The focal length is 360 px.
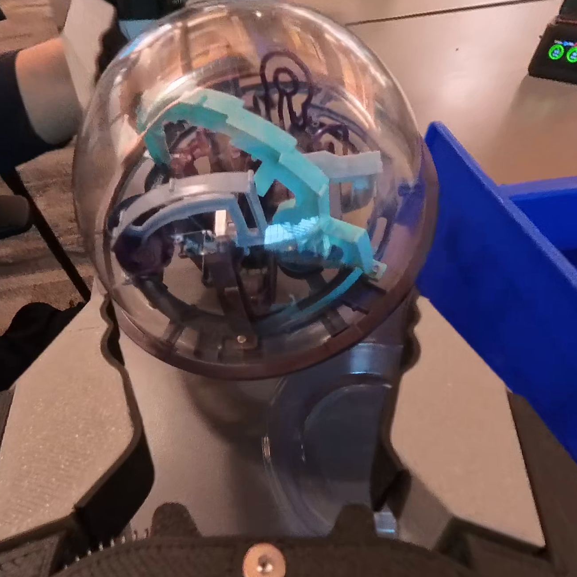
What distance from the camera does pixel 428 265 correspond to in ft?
0.742

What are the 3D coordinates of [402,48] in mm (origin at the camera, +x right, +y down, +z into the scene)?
(157, -332, 556)

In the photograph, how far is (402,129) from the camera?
129 mm

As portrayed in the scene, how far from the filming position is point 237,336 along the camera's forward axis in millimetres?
116

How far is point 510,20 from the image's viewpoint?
61.8 cm

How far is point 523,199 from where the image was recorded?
23.9 cm

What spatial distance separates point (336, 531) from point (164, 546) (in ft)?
0.088

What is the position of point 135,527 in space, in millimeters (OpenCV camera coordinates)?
(-73, 113, 152)

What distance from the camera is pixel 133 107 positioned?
0.121 meters

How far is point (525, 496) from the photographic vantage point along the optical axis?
0.063 meters

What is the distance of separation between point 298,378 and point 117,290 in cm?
11.9

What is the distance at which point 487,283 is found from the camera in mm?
166

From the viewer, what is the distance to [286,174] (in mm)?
110

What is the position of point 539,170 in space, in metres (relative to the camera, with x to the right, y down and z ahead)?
(0.218, -0.100, 0.346)
